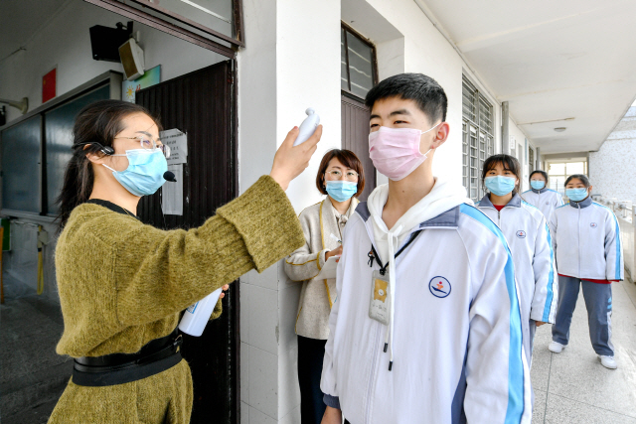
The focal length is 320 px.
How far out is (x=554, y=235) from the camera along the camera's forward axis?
140 inches

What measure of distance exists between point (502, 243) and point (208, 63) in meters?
2.15

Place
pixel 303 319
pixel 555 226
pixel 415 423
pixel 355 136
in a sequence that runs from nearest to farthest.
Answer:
pixel 415 423
pixel 303 319
pixel 355 136
pixel 555 226

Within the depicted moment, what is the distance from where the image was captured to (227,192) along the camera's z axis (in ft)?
6.46

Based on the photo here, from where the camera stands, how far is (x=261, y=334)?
1.88 meters

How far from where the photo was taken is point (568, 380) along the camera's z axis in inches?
110

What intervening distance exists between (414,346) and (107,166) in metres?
1.08

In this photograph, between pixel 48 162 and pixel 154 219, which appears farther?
pixel 48 162

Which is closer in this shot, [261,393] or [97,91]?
[261,393]

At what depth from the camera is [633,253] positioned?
19.7 ft

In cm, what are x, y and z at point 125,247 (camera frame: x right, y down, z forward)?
(-42, 8, 70)

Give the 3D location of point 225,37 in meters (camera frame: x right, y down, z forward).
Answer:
(-0.53, -0.99, 1.84)

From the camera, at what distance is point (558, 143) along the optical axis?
1416cm

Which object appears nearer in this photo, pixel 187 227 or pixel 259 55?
pixel 259 55

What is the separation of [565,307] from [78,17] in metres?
5.77

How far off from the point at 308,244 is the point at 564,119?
10.7m

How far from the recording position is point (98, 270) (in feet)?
2.38

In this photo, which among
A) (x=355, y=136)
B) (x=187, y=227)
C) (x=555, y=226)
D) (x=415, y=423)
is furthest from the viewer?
(x=555, y=226)

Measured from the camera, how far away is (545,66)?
17.5 ft

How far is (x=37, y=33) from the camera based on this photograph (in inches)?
144

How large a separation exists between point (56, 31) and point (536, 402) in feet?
18.9

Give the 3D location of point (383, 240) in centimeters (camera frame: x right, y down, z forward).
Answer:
(22, 10, 108)

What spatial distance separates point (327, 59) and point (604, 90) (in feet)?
24.7
